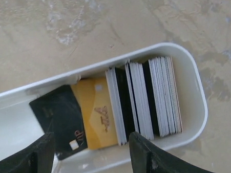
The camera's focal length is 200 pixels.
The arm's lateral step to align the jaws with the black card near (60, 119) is 4.1 cm left.
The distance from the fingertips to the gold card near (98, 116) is 10.5 cm.
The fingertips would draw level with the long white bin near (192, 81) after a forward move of 7.8 cm.
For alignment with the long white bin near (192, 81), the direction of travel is right.
